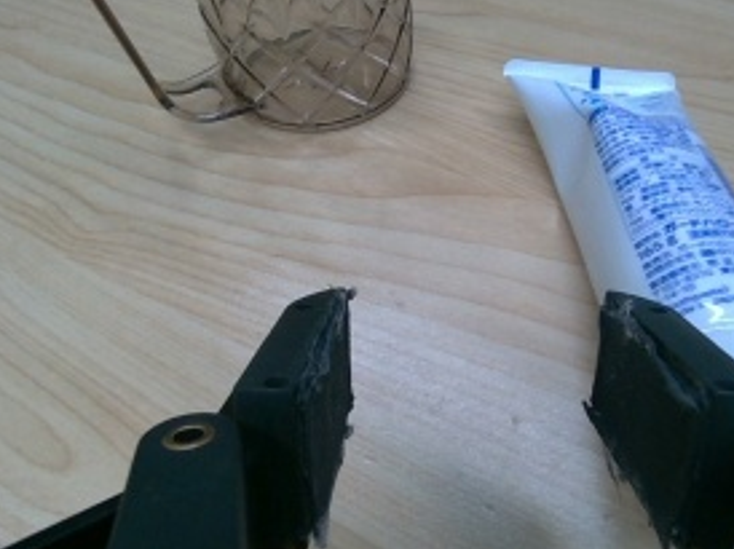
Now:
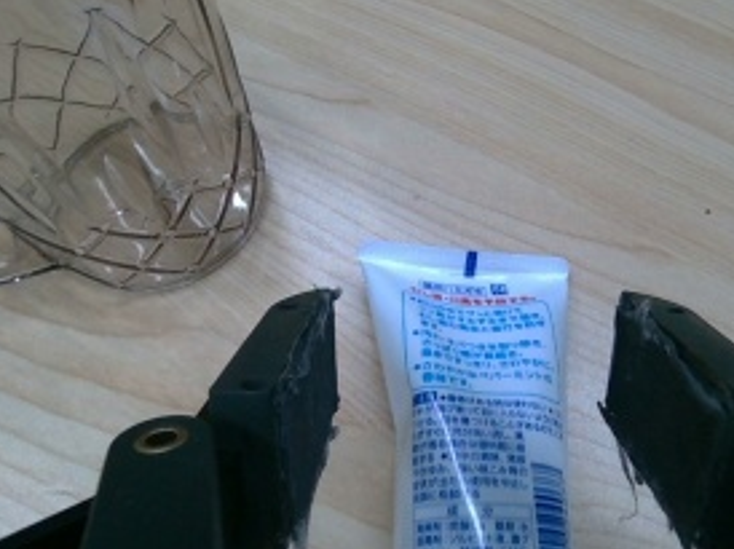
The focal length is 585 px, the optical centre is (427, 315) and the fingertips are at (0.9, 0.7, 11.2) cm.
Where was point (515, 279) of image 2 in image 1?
[633, 91]
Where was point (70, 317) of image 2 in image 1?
[264, 149]
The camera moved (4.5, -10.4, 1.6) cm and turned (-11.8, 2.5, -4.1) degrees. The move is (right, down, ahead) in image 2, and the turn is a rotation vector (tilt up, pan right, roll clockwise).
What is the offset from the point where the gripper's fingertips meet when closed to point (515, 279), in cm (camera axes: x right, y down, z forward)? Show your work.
Same point in image 1: (633, 91)
Lens distortion: small
Without the rotation = (633, 91) rotated by (11.8, -2.5, 4.1) degrees = (646, -39)
Parallax in y = -39 - 279 = -318 px
Pixels from centre = -39 - 315 = -354 px
Depth = (focal length * move down - pixels from centre * move ahead) / parallax = (585 * (-10.4) - (-354) * 1.6) / (-318) = (-6084 - (-566.4)) / (-318) = -5517.6 / (-318) = 17.4 cm
Right of the camera = (x - centre x) * depth / focal length = (515 - 427) * 17.4 / 585 = 2.6 cm
Down from the camera = (y - centre y) * depth / focal length = (279 - 315) * 17.4 / 585 = -1.1 cm
From the fingertips = (right, down, depth) - fingertips = (2.6, -1.1, 17.4) - (0.9, 0.7, 11.2) = (1.7, -1.8, 6.2) cm
Between the fingers? no
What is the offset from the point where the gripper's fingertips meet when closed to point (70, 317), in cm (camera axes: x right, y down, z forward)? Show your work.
Same point in image 1: (264, 149)
Lens distortion: small
Without the rotation = (264, 149) rotated by (11.8, -2.5, 4.1) degrees = (238, -9)
Parallax in y = -9 - 317 = -326 px
Pixels from centre = -9 - 315 = -324 px
Depth = (focal length * move down - pixels from centre * move ahead) / parallax = (585 * (-10.4) - (-324) * 1.6) / (-326) = (-6084 - (-518.4)) / (-326) = -5565.6 / (-326) = 17.1 cm
Right of the camera = (x - centre x) * depth / focal length = (70 - 427) * 17.1 / 585 = -10.4 cm
Down from the camera = (y - centre y) * depth / focal length = (317 - 315) * 17.1 / 585 = 0.1 cm
From the fingertips = (right, down, depth) - fingertips = (-10.4, 0.1, 17.1) - (0.9, 0.7, 11.2) = (-11.3, -0.6, 5.9) cm
Between the fingers? no
